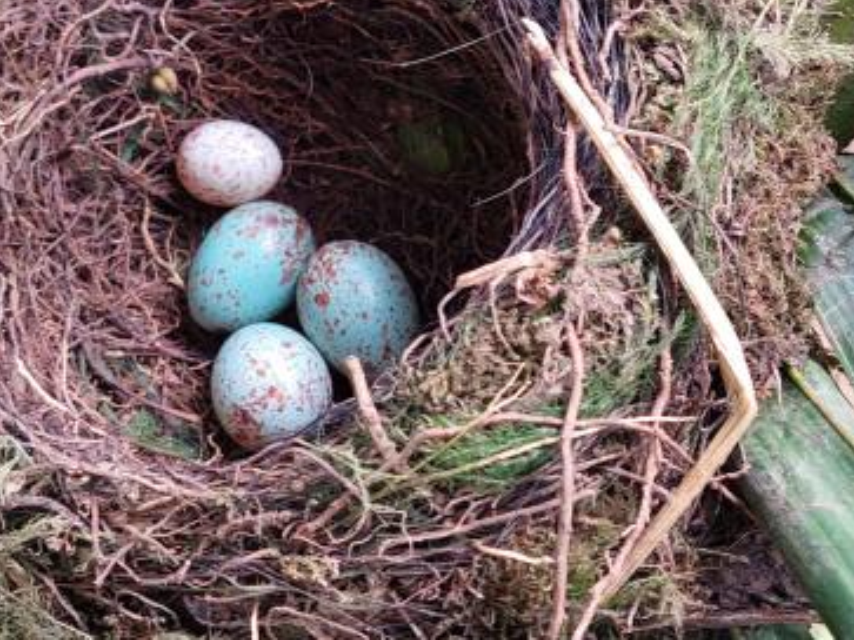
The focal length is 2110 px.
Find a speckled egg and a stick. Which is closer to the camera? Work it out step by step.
Speckled egg: pixel (248, 267), depth ≈ 41.6 cm
Stick: pixel (370, 410), depth ≈ 33.1 cm
Depths: 33.1 < 41.6
Closer: stick
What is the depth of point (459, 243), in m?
0.424
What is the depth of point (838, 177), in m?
0.353
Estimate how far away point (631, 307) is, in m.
0.327
